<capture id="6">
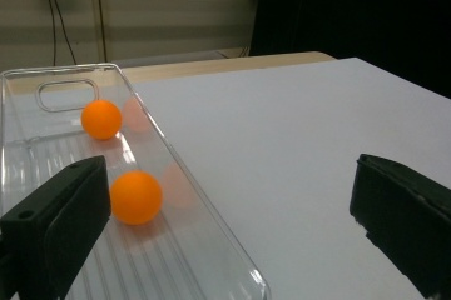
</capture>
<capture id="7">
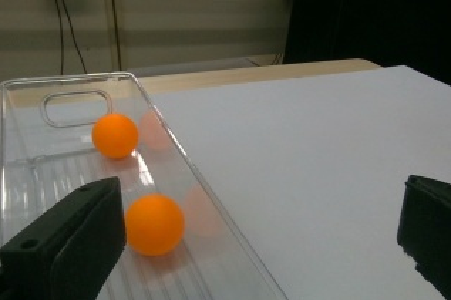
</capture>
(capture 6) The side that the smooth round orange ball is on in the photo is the left.
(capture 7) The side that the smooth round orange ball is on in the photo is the left.
